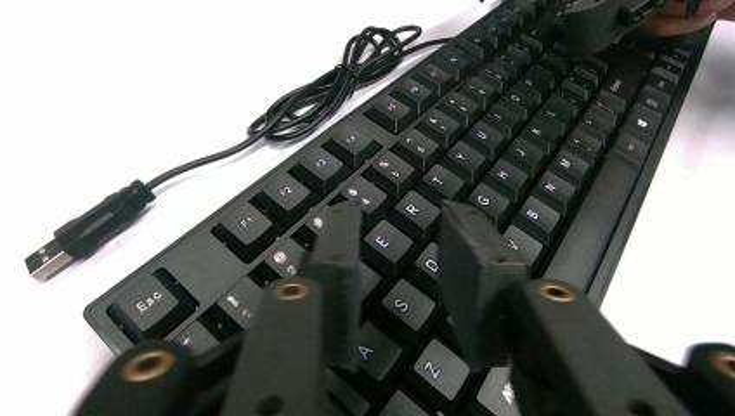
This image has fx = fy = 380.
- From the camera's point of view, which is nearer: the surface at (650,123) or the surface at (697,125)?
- The surface at (650,123).
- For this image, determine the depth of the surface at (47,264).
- 13.0 centimetres.
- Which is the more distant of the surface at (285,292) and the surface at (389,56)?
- The surface at (389,56).
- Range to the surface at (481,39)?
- 22.2 centimetres.
